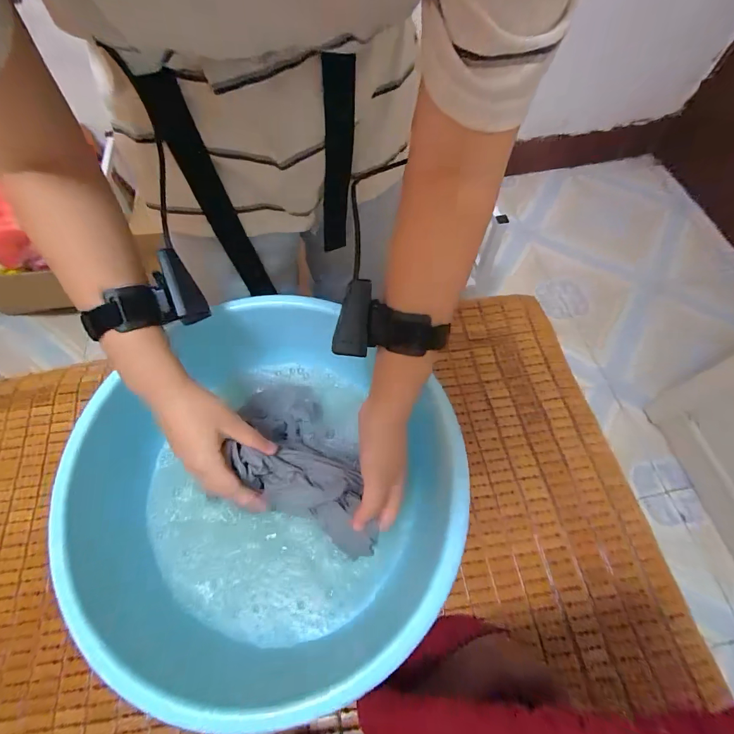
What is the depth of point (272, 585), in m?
0.338
